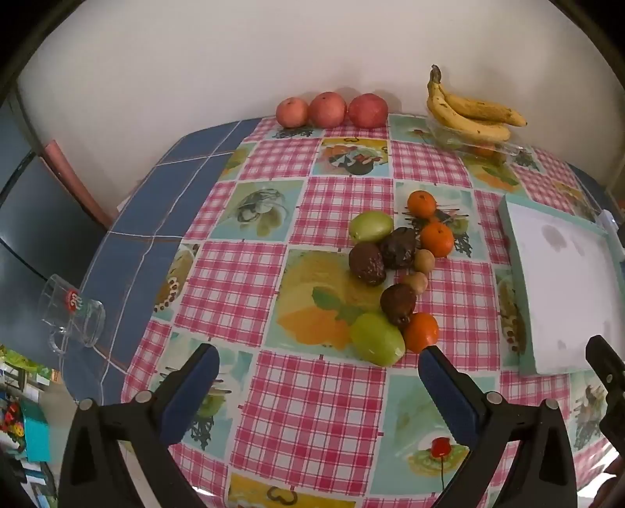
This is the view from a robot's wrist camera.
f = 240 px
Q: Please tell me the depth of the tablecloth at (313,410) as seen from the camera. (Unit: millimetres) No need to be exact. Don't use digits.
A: One hundred eighty-eight millimetres.
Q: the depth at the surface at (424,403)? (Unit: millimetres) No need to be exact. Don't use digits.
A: One hundred seventy-seven millimetres.
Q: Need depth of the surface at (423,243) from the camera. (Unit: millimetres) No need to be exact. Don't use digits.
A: Two hundred thirty-seven millimetres.
